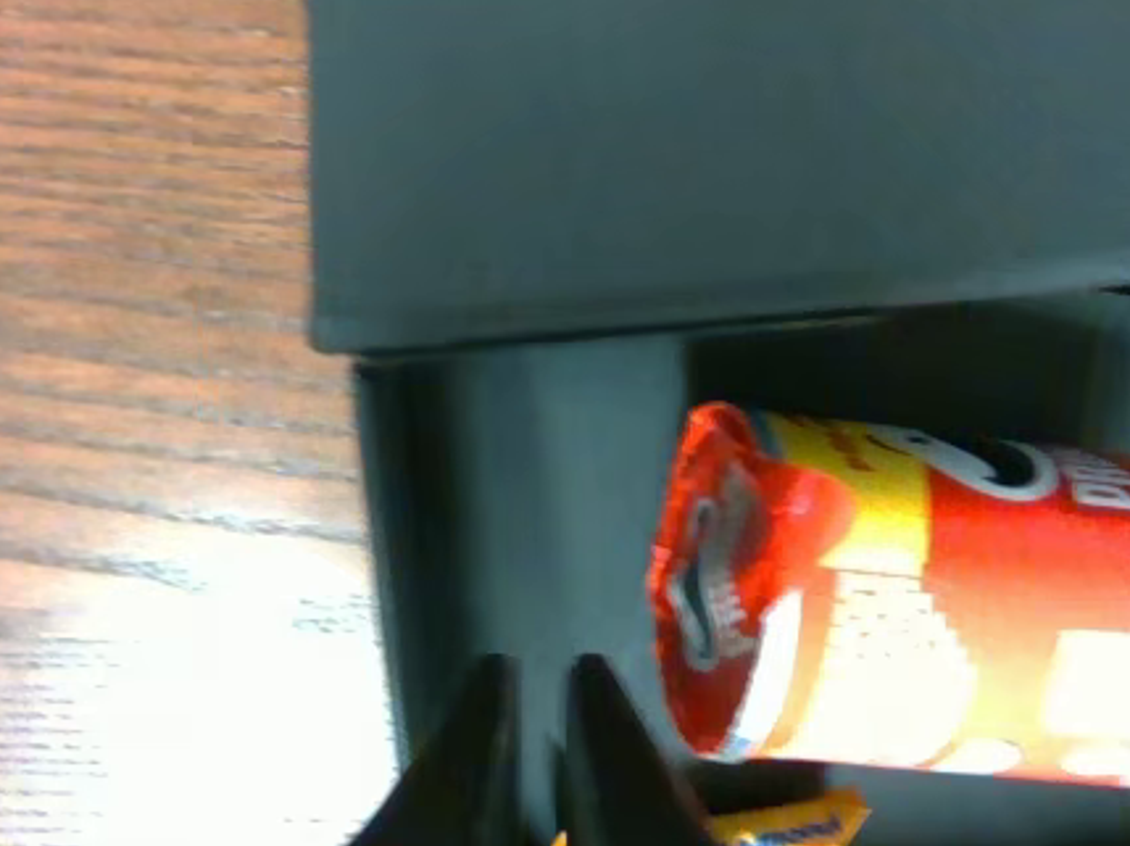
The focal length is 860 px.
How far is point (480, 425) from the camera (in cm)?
19.7
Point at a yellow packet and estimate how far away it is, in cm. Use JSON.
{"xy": [796, 834], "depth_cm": 19.4}
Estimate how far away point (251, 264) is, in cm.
19.1
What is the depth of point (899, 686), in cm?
13.7
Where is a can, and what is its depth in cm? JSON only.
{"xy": [954, 604], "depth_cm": 13.6}
